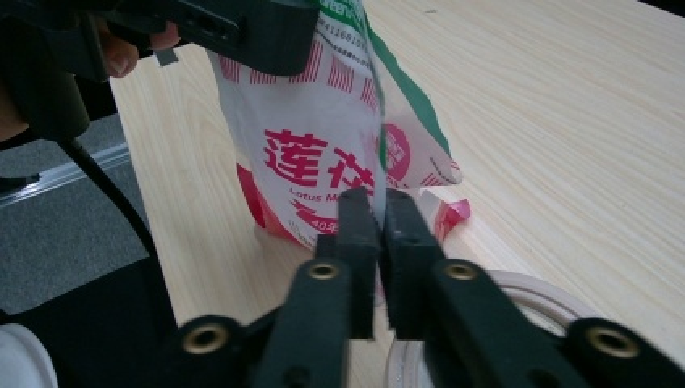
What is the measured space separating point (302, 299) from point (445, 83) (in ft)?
1.087

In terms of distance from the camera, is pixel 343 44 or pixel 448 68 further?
pixel 448 68

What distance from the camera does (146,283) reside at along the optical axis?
1.112ft

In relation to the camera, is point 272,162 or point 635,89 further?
point 635,89

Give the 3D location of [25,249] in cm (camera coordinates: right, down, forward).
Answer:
(-90.2, 16.0, 99.3)

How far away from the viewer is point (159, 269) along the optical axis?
0.352m

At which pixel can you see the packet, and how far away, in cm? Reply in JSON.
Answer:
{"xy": [314, 154], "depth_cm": 13.2}

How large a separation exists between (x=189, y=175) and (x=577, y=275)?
29.1cm

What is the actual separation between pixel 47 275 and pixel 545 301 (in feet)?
3.957

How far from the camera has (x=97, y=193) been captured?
1107 millimetres

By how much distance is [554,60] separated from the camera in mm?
362

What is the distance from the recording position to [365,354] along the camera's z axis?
19.7cm

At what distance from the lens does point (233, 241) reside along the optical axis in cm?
24.9

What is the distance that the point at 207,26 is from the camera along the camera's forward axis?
9.4 cm

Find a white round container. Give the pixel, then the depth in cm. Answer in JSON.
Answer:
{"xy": [524, 291], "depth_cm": 12.2}

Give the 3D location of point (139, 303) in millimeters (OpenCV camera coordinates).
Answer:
(-189, 102, 326)

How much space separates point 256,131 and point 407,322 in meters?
0.089

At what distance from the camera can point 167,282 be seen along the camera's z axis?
0.233 meters

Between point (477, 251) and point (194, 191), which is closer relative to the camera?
point (477, 251)
